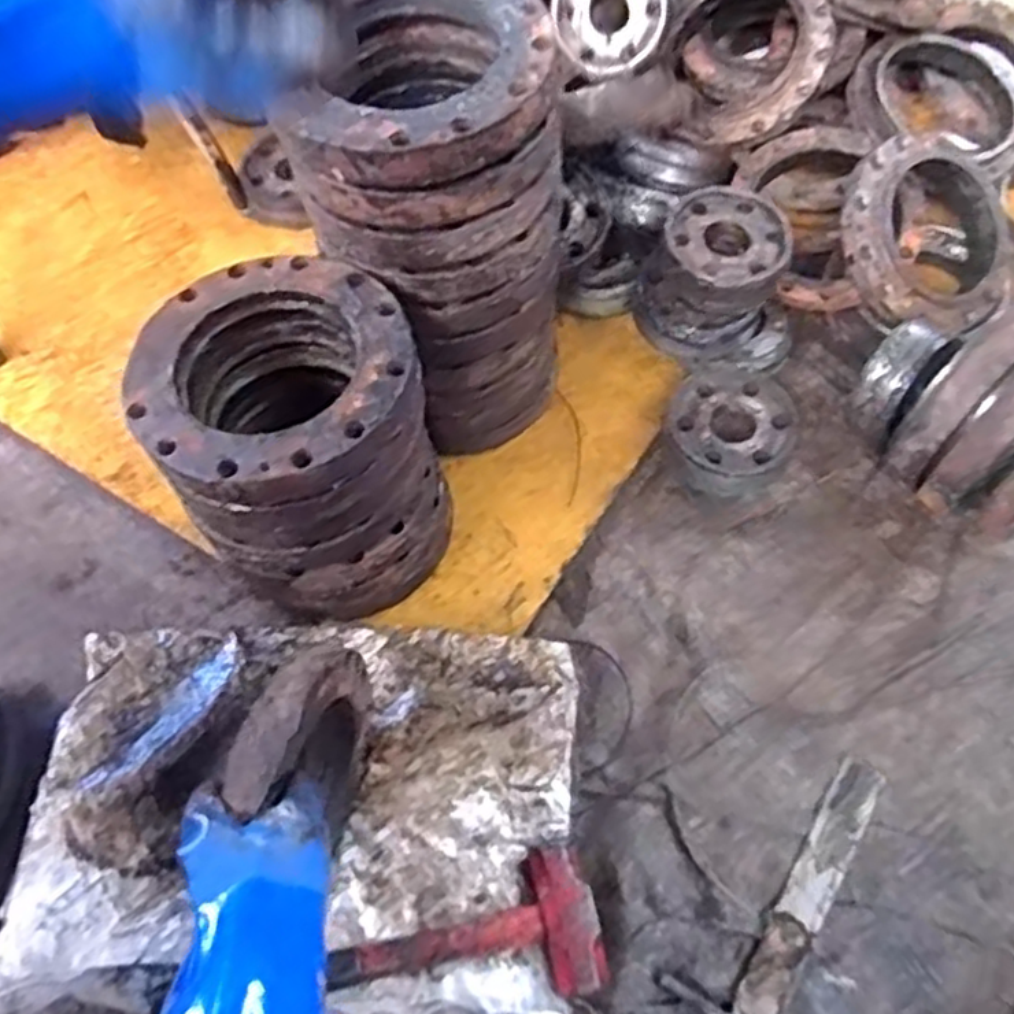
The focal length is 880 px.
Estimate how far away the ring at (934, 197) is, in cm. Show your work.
Edge pixels: (937, 139), (938, 327)
Physical size ≈ 19.1 cm
Apparent size = √((938 − 937)² + (327 − 139)²) = 188 px
Depth = focal length × physical size / apparent size = 880 × 19.1 / 188 = 89.4 cm
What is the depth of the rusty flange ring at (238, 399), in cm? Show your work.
Edge pixels: (122, 381), (421, 379)
Physical size ≈ 21.0 cm
Apparent size = √((421 − 122)² + (381 − 379)²) = 299 px
Depth = focal length × physical size / apparent size = 880 × 21.0 / 299 = 61.8 cm
